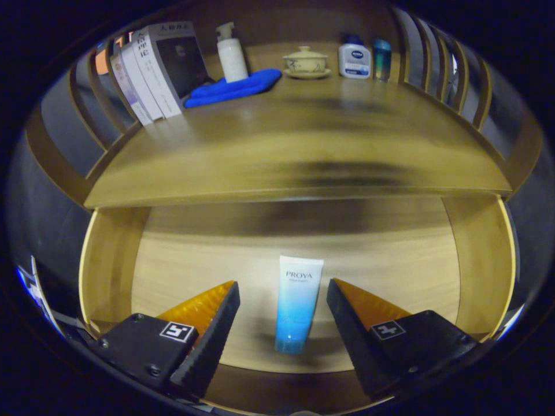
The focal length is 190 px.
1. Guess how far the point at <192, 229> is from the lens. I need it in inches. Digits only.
9.4
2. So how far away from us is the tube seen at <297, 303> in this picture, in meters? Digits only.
0.158
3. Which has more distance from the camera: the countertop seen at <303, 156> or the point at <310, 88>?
point at <310, 88>
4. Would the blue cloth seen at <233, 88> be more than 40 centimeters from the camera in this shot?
no
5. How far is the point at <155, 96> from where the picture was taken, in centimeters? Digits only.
18.6
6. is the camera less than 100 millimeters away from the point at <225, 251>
no
